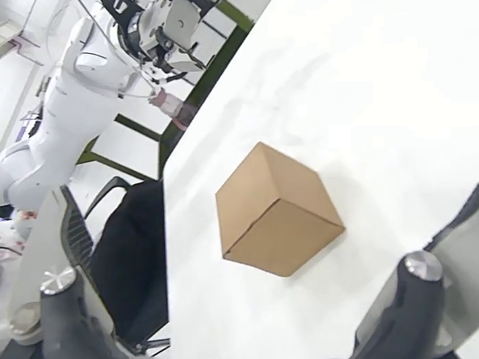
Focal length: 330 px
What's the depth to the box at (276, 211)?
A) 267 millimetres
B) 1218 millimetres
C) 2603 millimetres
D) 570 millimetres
A)
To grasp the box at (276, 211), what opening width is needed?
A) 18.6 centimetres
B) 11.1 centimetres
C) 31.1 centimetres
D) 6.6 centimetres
B)
